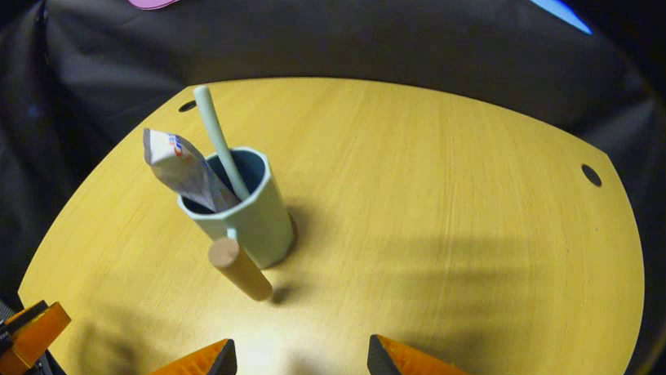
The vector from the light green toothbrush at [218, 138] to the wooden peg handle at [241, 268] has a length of 10 centimetres.
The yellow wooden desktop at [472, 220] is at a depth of 26 centimetres.
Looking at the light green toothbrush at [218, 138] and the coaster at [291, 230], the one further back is the coaster.
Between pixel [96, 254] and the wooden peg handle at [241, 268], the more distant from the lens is pixel [96, 254].
